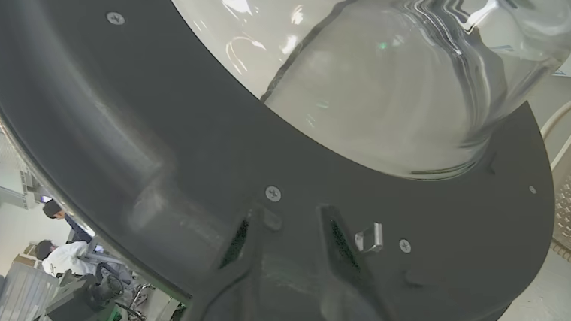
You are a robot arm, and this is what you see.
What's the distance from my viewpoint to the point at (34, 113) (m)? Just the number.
0.112
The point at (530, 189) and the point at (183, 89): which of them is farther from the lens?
point at (530, 189)
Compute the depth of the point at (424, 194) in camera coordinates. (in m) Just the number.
0.168
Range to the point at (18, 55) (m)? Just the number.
0.116
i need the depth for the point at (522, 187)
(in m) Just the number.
0.201
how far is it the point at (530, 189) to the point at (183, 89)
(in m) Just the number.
0.189
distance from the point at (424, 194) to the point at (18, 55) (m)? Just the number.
0.164
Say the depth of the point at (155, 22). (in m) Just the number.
0.140
